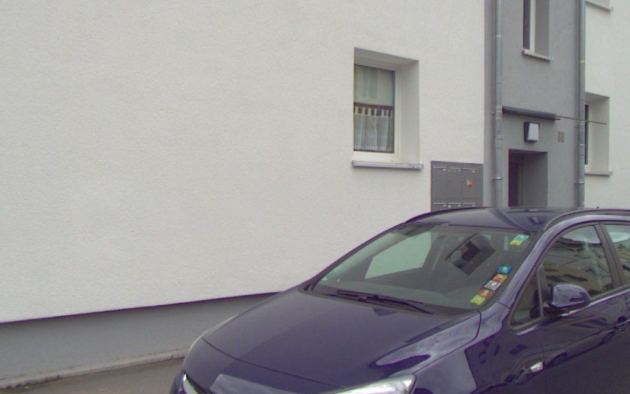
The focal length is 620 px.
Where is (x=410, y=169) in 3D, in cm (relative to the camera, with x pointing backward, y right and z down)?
(-751, 117, -33)

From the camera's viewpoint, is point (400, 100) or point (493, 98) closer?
point (400, 100)

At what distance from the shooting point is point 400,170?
7414 mm

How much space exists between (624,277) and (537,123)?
5647mm

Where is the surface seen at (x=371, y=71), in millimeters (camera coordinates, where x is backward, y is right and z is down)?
(-7651, 708, -1488)

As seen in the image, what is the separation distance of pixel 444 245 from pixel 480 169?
12.2 feet

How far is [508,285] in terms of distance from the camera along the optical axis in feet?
16.2

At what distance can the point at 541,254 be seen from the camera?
11.3ft

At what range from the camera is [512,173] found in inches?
396

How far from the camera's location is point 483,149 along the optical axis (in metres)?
8.39

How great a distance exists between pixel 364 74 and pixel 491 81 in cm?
201

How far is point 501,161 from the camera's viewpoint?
841 cm

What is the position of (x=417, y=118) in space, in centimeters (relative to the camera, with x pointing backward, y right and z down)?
(-769, 127, -94)

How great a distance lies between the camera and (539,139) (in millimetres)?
9226

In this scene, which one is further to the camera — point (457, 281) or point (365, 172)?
point (365, 172)

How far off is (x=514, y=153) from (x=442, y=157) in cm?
220

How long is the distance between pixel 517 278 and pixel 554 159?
15.9 feet

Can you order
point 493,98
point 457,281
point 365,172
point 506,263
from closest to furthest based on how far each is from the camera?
point 506,263
point 457,281
point 365,172
point 493,98

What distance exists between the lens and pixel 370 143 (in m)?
7.66

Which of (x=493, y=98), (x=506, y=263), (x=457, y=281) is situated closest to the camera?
(x=506, y=263)

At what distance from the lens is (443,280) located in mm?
4888

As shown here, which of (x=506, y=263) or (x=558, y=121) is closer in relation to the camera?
(x=506, y=263)

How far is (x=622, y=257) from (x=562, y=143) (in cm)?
614
